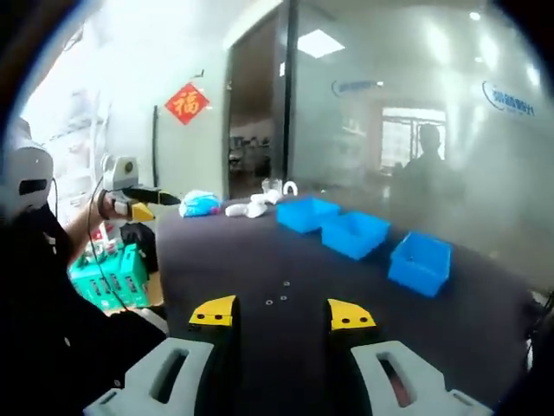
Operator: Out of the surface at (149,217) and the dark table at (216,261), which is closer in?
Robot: The surface at (149,217)
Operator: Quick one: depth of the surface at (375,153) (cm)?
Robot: 60.5 cm
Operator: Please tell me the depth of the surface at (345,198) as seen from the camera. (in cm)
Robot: 76.0 cm
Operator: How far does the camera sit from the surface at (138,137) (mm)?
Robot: 1147 mm
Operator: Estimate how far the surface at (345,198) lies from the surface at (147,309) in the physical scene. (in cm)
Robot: 80.4 cm
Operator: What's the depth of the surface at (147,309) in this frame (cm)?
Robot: 30.4 cm
